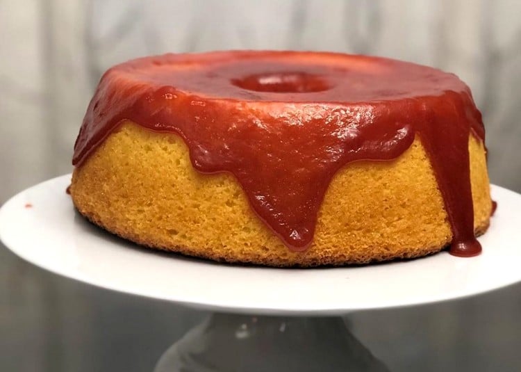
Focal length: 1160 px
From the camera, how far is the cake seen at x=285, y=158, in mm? About 641 millimetres
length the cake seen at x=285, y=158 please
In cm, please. About 23.3 centimetres
